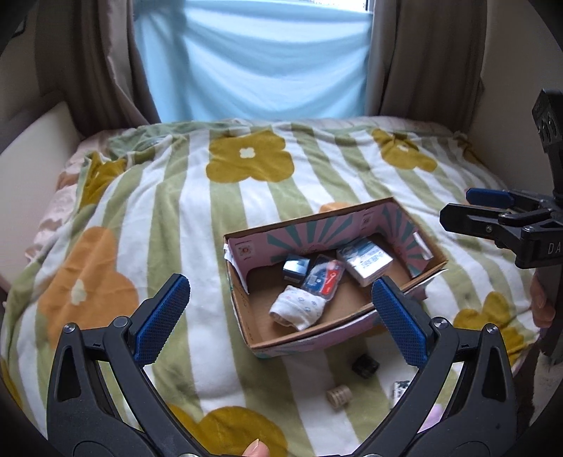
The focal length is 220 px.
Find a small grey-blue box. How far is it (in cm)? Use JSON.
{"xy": [296, 265], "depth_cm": 34.9}
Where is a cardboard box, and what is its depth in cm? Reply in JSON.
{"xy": [257, 252], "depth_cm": 35.3}
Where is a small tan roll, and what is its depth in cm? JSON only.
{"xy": [339, 396], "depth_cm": 22.5}
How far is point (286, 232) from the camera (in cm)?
34.4
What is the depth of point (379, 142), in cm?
69.7
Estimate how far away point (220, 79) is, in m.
0.82
